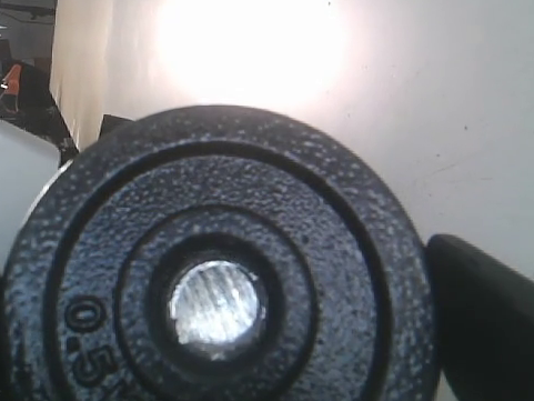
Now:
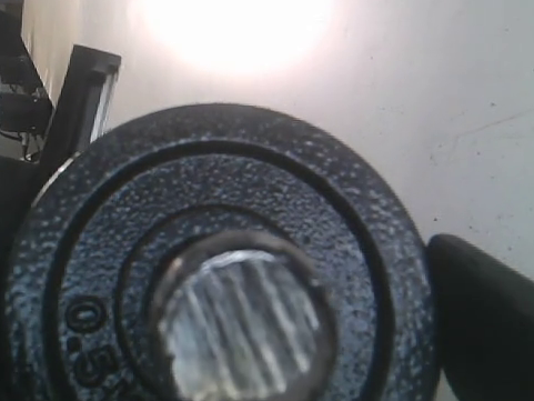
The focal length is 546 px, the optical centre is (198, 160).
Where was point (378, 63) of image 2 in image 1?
[353, 119]
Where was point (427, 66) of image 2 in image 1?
[390, 122]
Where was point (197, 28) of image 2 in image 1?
[207, 85]
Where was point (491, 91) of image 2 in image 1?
[437, 144]
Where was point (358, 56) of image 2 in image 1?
[338, 113]
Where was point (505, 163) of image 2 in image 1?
[449, 203]
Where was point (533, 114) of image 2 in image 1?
[467, 163]
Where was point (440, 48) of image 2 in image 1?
[399, 108]
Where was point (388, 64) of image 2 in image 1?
[361, 120]
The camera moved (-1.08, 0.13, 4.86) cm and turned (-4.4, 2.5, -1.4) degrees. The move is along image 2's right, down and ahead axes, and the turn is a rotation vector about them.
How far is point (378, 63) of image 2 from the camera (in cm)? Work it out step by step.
Match in image 1: (353, 119)
Lens distortion: small
With the camera's turn undone = (353, 119) rotated by (4.4, -2.5, 1.4) degrees = (330, 81)
Shift in x = 330 - 378 = -48 px
Pixels from centre = 330 - 198 = 132 px
Depth = (focal length * move right - pixels from centre * move ahead) / shift = (546 * (-1.08) - 132 * 4.86) / (-48) = (-589.68 - 641.52) / (-48) = -1231.2 / (-48) = 25.7 cm
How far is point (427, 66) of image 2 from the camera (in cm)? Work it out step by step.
Match in image 1: (390, 122)
Lens distortion: small
With the camera's turn undone = (390, 122) rotated by (4.4, -2.5, 1.4) degrees = (366, 85)
Shift in x = 366 - 427 = -61 px
Pixels from centre = 366 - 198 = 168 px
Depth = (focal length * move right - pixels from centre * move ahead) / shift = (546 * (-1.08) - 168 * 4.86) / (-61) = (-589.68 - 816.48) / (-61) = -1406.16 / (-61) = 23.1 cm
